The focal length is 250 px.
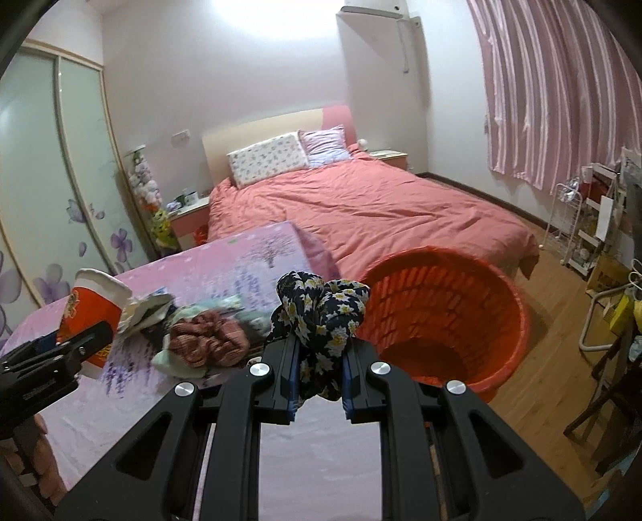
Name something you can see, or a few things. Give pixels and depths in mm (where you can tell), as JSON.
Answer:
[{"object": "orange plastic basket", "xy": [441, 313], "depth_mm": 432}, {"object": "red cover", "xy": [361, 209], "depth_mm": 1208}, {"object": "wire shelf rack", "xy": [578, 225]}, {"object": "reddish crumpled cloth", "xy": [209, 341], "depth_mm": 237}, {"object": "dark floral cloth", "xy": [321, 317], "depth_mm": 93}]

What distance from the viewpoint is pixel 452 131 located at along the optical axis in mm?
2250

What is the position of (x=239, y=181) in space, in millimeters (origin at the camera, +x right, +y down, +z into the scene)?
(-674, -656, 1897)

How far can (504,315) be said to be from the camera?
290mm

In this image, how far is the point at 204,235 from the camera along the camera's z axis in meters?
1.826

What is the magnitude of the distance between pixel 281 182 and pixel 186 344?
69.52 inches

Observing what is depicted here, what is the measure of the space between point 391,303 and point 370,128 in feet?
8.208

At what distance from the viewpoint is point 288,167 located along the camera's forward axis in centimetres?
200.0

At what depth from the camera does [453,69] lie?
176.9 centimetres

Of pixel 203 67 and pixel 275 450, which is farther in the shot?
pixel 203 67

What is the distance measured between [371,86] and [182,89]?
1.908m

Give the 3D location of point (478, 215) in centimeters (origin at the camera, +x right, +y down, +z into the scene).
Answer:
(71.0, -20.3, 94.3)

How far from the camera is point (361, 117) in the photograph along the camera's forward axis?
2283mm

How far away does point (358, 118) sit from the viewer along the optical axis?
2283 millimetres

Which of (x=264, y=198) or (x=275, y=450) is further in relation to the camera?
(x=264, y=198)

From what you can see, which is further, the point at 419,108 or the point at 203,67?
the point at 419,108

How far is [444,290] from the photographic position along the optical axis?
411 mm

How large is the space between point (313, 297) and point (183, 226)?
7.074 ft
